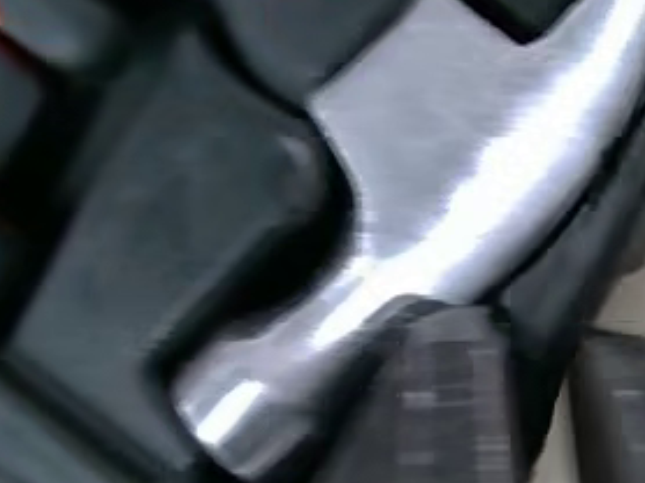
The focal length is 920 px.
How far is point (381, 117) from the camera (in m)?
0.091
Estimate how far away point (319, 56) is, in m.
0.091
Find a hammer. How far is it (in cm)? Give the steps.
Location: (474, 184)
Edges: (377, 42), (556, 221)
Apparent size = √((556 - 377)² + (221 - 42)²) = 253 px
Real size ≈ 2.5 cm
Distance from the camera = focal length · real size / apparent size = 920 · 2.5 / 253 = 9.1 cm
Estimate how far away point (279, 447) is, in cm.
9.1
